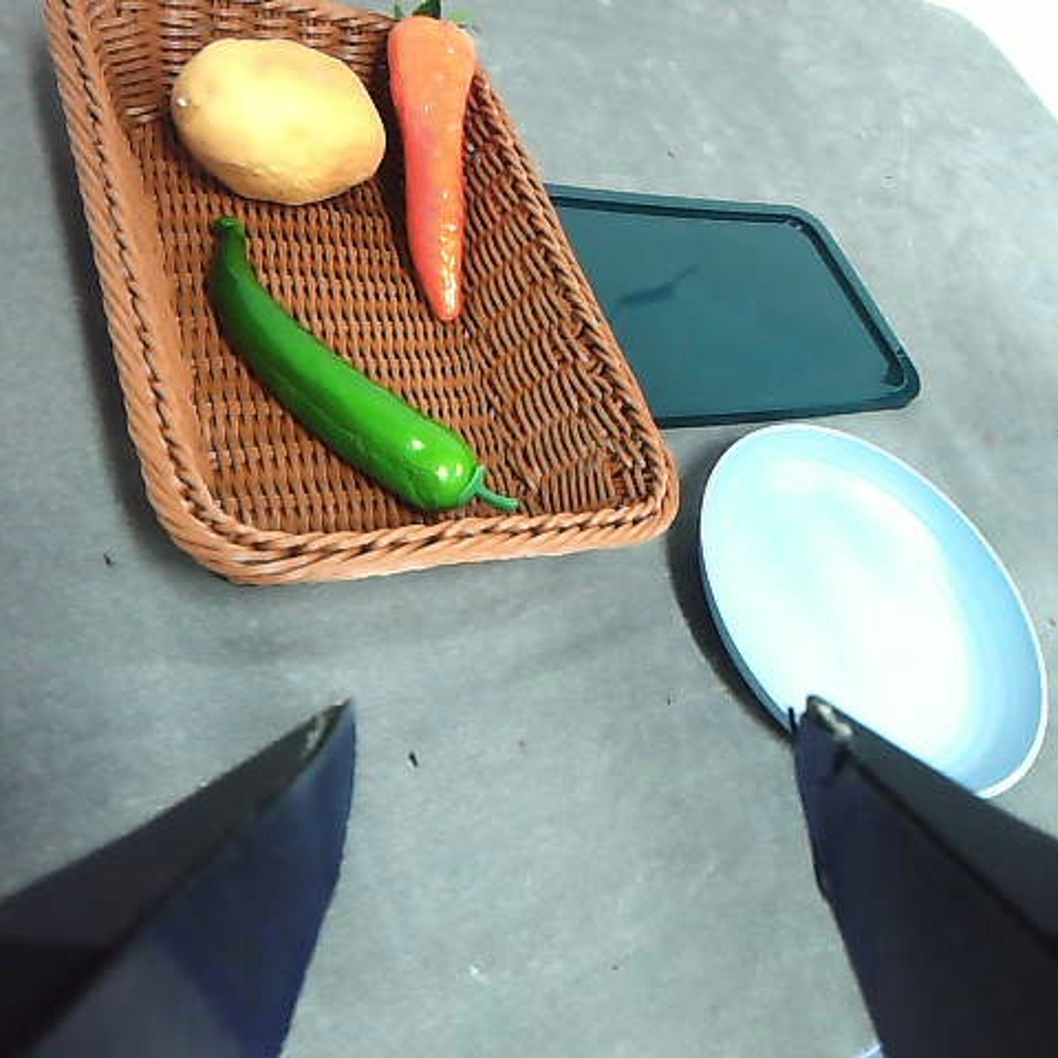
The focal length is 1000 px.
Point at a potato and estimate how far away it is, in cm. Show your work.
Pixel: (278, 115)
Endpoints: (172, 119), (381, 126)
Apparent span = sqrt((381 - 172)^2 + (126 - 119)^2) = 209 px
Physical span: about 8.3 cm
Depth = focal length * physical span / apparent span = 1000 * 8.3 / 209 = 39.7 cm
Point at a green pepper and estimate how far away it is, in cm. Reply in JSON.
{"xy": [331, 397], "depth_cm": 36.6}
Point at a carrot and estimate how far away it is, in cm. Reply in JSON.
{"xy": [435, 144], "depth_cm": 44.4}
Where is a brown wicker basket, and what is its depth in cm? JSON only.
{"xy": [124, 375], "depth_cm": 30.6}
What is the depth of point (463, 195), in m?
0.463
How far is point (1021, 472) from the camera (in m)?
0.626
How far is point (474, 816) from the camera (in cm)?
34.4
